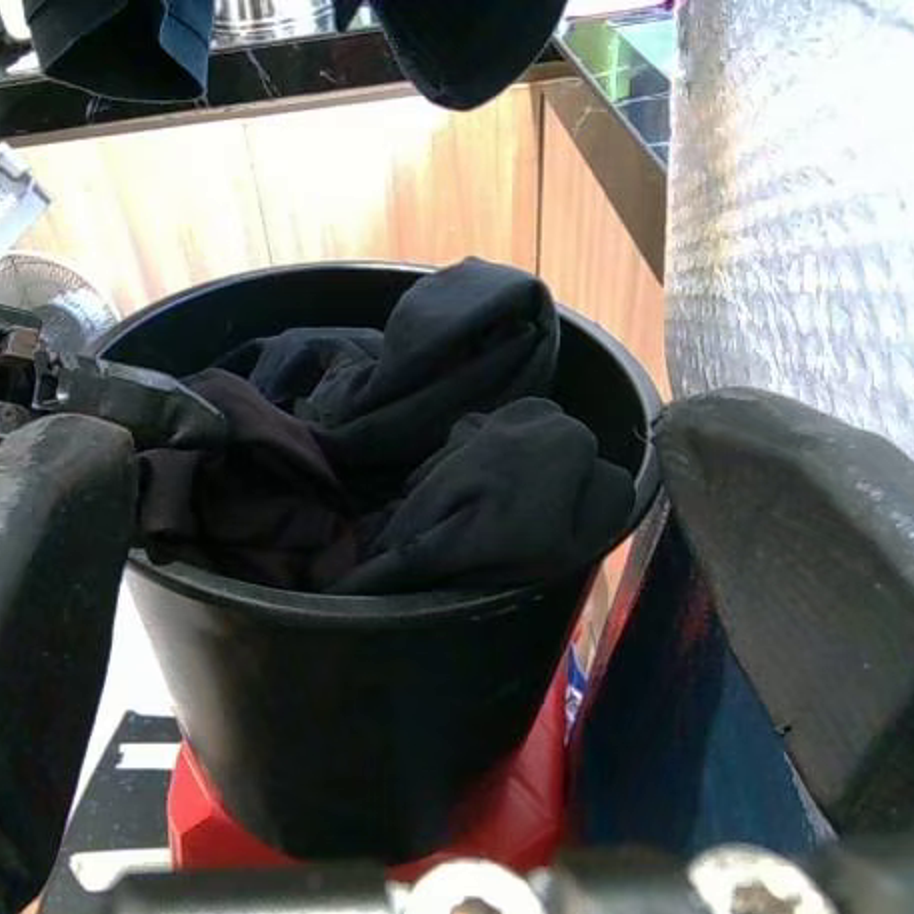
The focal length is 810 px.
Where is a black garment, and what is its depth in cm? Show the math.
Position in the image: (115, 49)
Endpoints: (37, 51), (207, 51)
Size in the image = 207 − 37 = 170 px
Real size ≈ 10.1 cm
Depth = focal length × real size / size in the image = 810 × 10.1 / 170 = 48.1 cm
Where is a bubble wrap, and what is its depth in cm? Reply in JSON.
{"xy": [829, 175], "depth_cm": 18.1}
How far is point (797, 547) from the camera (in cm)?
7.4
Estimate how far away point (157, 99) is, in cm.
51.1
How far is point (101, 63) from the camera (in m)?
0.486
